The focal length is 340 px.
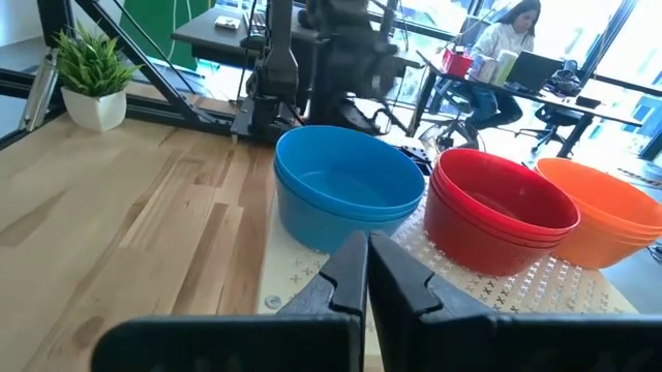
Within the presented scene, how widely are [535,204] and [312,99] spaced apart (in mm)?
320

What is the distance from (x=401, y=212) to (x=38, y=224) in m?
0.429

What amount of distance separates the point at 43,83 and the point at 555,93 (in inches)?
120.05

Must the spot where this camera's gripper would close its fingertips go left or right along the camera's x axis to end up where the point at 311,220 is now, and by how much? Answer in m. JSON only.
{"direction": "left", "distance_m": 0.027}

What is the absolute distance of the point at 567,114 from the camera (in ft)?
10.388

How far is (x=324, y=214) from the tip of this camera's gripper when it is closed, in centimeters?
10.7

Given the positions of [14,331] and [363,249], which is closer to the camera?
[363,249]

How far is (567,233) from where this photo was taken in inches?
9.29

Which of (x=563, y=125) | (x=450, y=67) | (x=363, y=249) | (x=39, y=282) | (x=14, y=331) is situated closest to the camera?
(x=363, y=249)

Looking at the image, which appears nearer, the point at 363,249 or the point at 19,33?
the point at 363,249

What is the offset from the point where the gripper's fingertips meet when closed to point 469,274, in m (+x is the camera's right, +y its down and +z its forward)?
(0.095, 0.052, 0.160)

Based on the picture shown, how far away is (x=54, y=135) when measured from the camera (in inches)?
21.20

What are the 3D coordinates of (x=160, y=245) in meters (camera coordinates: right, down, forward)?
(-0.217, 0.072, 0.411)

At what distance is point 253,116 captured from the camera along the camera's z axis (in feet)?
2.209

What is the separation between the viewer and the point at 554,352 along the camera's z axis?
3.5 centimetres

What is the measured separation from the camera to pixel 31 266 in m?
0.347

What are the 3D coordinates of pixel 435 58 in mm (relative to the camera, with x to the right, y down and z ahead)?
(723, -940, 2453)

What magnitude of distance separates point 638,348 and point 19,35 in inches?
150.67

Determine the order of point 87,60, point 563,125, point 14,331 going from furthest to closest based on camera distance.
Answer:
point 563,125 → point 87,60 → point 14,331

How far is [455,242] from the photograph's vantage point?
259 mm

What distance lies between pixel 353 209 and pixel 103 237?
0.351 m

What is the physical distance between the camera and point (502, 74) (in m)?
2.204

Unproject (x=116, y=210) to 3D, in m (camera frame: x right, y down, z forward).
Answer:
(-0.292, 0.031, 0.441)

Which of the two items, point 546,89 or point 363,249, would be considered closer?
point 363,249

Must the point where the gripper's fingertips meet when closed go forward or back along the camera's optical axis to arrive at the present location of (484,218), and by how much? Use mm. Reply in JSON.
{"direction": "forward", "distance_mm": 125}

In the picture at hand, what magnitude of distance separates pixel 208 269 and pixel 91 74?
382mm

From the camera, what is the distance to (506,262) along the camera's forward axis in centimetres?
25.5
